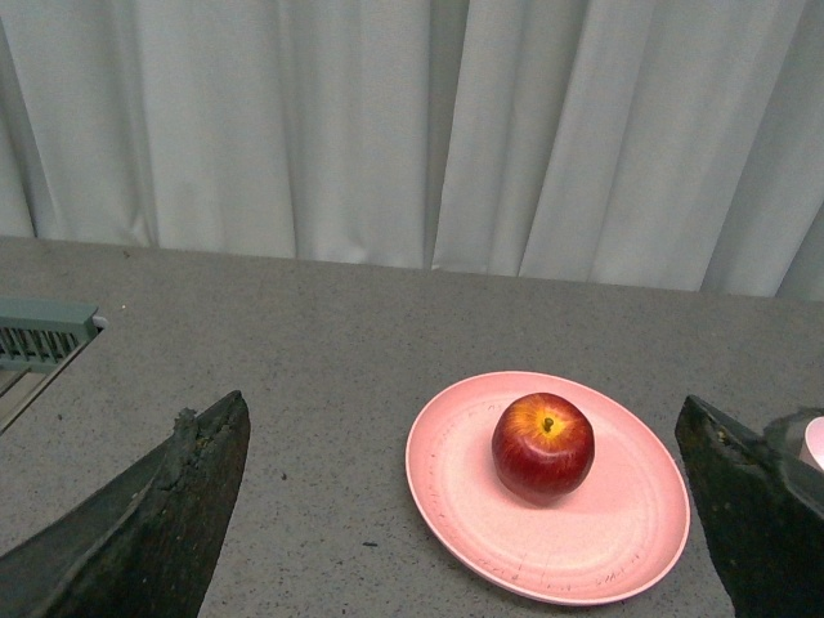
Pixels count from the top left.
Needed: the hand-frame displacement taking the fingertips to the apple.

9 centimetres right, 20 centimetres down, 21 centimetres forward

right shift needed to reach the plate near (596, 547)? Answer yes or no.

Yes

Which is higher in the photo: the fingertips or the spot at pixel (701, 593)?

The fingertips

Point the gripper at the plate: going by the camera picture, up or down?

Down

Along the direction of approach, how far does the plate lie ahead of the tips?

17 centimetres

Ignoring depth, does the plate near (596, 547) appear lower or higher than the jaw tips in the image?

Lower

